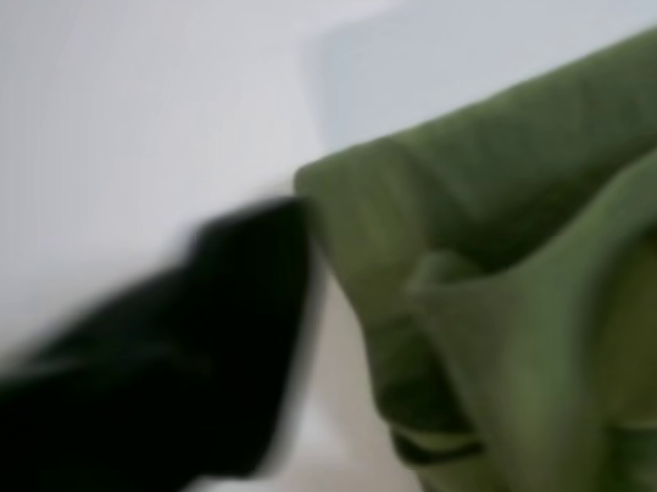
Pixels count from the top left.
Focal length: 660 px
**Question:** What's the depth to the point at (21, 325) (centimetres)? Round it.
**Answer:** Around 24 cm

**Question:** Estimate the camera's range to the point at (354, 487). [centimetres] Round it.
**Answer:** Around 17 cm

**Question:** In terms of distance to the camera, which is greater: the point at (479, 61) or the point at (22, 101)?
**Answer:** The point at (22, 101)

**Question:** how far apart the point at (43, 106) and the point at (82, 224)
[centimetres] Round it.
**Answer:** Around 4 cm

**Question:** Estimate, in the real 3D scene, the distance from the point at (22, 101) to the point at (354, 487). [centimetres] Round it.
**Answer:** Around 16 cm

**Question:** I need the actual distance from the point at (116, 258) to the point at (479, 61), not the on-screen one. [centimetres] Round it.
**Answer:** Around 12 cm

